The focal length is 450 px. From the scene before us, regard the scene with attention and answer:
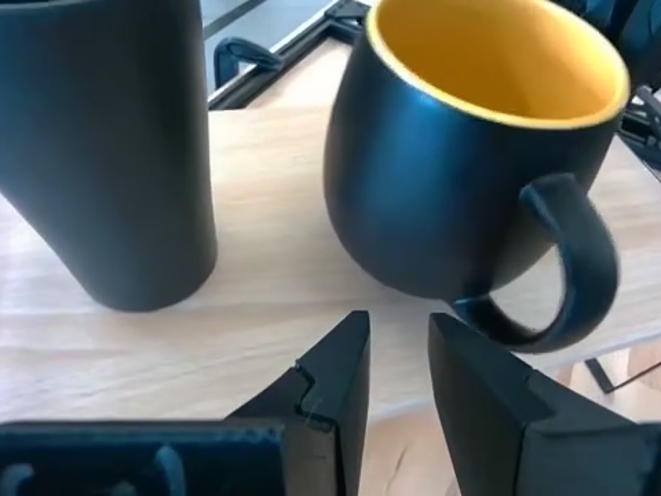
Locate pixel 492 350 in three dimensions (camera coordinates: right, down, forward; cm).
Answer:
(3.0, 1.9, 8.1)

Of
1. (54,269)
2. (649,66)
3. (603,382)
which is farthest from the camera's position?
(603,382)

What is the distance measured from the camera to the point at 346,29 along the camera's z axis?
603 millimetres

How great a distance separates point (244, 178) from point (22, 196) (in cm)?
12.3

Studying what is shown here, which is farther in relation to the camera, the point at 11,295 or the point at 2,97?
the point at 11,295

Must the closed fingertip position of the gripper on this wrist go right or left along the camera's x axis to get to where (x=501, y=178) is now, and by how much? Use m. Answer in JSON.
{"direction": "right", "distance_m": 0.025}

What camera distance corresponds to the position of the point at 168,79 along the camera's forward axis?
0.402 ft

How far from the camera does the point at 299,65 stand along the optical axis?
570 millimetres

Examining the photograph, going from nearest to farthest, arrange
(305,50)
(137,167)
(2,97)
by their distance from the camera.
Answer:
(2,97), (137,167), (305,50)

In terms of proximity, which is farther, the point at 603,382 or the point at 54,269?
the point at 603,382

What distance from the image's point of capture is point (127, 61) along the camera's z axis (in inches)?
4.25

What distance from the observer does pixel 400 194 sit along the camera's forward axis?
4.88 inches

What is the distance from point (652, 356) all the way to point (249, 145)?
0.373 meters

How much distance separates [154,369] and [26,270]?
0.077 meters

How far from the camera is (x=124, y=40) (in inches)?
4.10

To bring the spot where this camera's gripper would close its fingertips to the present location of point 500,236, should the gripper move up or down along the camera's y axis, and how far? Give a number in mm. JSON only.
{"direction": "up", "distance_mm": 24}

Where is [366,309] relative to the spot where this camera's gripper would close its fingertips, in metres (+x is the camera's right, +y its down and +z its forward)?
(0.000, 0.008, 0.097)

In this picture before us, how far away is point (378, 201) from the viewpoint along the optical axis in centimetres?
13.1

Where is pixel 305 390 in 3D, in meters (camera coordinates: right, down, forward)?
(-0.004, 0.021, 0.067)

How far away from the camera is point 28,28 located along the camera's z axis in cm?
9.1

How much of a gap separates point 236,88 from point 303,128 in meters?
0.275

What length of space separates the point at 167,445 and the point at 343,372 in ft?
0.129

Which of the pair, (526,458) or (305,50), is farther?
(305,50)

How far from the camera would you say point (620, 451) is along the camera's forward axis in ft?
0.126

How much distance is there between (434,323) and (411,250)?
0.041 meters

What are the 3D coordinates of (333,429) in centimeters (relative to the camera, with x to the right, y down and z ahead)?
(0.1, 2.1, 5.1)

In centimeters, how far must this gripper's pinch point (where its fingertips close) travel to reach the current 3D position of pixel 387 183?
4.2
